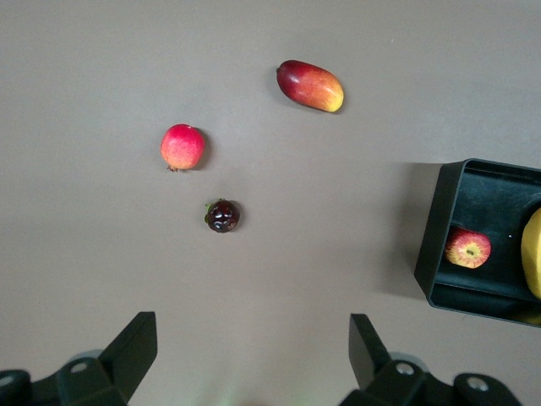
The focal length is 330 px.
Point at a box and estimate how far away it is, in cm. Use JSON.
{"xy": [439, 245], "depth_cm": 51.5}
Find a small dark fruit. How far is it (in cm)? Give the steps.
Location: (222, 216)
Edges: (217, 232), (228, 201)
Size in pixels = sqrt((228 - 217)^2 + (232 - 201)^2) = 33 px
Real size: about 6.0 cm
Distance = focal length * real size / size in pixels = 330 * 6.0 / 33 = 60.0 cm
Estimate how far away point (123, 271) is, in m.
0.677
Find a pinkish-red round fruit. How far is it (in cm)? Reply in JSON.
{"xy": [182, 146], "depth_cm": 56.3}
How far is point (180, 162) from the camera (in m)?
0.572
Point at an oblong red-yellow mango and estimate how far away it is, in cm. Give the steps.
Location: (310, 85)
Edges: (276, 74), (344, 97)
Size in pixels = sqrt((344 - 276)^2 + (97 - 74)^2) = 72 px
Real size: about 11.9 cm
Distance = focal length * real size / size in pixels = 330 * 11.9 / 72 = 54.5 cm
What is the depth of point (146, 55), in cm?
60.3
